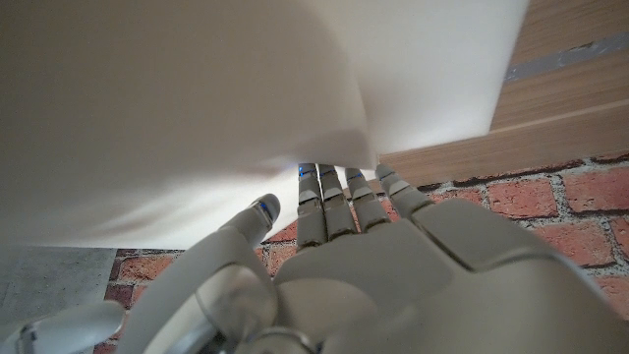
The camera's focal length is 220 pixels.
<question>Need the closer of point (485, 167) and point (393, 114) to the camera.</question>
<answer>Point (393, 114)</answer>
<question>Need the closer of point (293, 83) and point (366, 93) to the camera.</question>
<answer>Point (293, 83)</answer>
<question>Need the closer of point (405, 61) and point (522, 192) to the camera.</question>
<answer>Point (405, 61)</answer>
<question>60 centimetres: is point (439, 150) farther than that from the camera?</question>
<answer>Nope</answer>
